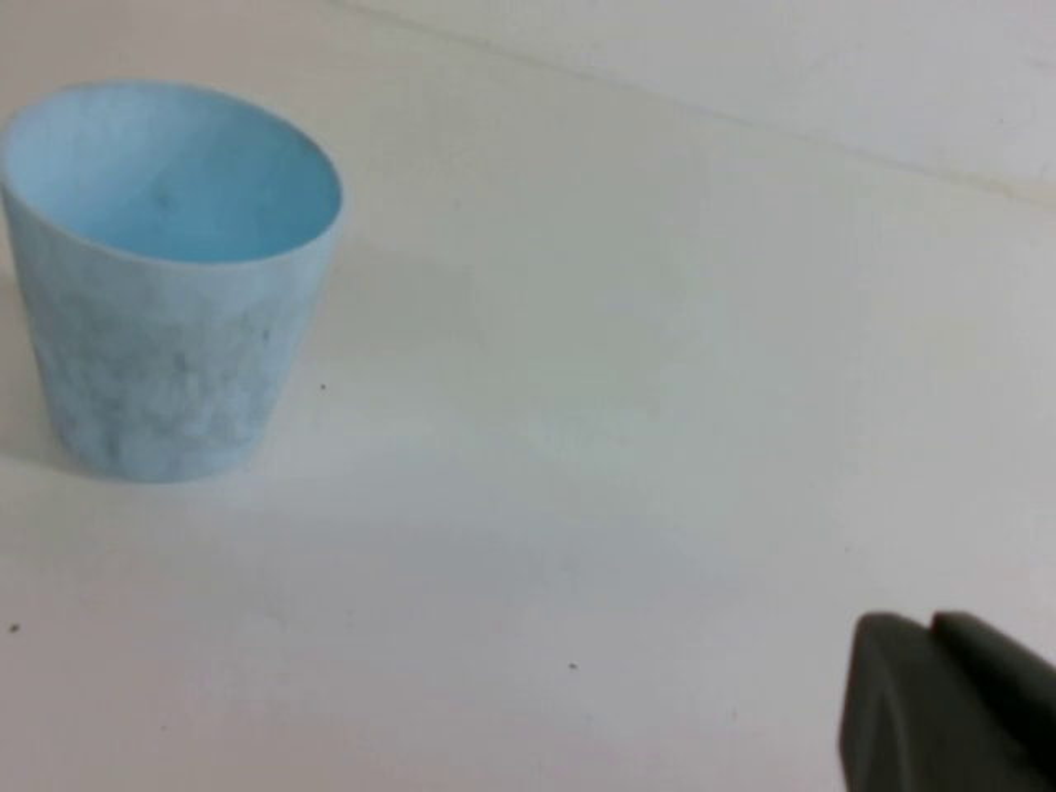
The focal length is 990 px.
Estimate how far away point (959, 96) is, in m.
0.562
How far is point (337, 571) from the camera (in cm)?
26.9
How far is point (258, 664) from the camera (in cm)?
24.3
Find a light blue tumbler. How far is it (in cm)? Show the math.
Pixel: (174, 213)
Opposite edges: (170, 84), (170, 479)
Span in the image = 479 - 84 = 395 px
Real span: about 10.3 cm
Depth = focal length * real span / span in the image = 990 * 10.3 / 395 = 25.8 cm
